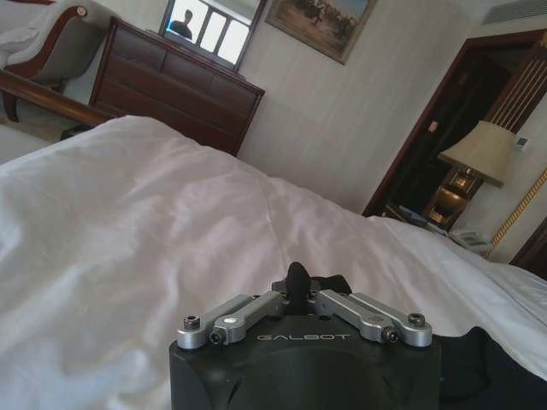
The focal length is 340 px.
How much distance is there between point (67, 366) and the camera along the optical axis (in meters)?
0.28

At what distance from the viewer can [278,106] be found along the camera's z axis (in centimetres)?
314.9

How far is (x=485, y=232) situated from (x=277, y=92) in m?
2.04

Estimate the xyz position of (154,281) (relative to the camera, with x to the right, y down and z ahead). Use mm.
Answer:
(-157, 93, 438)

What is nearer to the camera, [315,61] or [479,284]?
[479,284]

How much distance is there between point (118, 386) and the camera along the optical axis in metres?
0.29

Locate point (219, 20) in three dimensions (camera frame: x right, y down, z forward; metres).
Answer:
(-0.459, -1.567, 2.772)

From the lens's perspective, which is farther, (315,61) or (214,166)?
(315,61)

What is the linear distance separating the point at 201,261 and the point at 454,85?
3411mm

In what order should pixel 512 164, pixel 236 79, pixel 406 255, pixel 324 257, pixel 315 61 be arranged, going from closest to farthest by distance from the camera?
1. pixel 324 257
2. pixel 406 255
3. pixel 512 164
4. pixel 236 79
5. pixel 315 61

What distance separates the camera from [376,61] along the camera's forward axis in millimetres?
3112

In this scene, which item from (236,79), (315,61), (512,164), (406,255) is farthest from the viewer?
(315,61)

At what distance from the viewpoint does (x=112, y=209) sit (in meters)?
0.56

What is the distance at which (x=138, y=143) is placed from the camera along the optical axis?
0.89 m

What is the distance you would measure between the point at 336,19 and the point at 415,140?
4.452 ft

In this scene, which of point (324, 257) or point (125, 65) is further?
point (125, 65)

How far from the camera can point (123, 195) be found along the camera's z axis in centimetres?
61.9

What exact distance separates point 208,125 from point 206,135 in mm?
83

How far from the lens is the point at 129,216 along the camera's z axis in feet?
1.84

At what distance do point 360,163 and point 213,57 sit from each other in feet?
5.72

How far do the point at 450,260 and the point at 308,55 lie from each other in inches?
96.09

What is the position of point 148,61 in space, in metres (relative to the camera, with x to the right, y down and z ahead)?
(-0.912, -1.070, 2.417)

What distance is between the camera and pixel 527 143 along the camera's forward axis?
7.095 feet
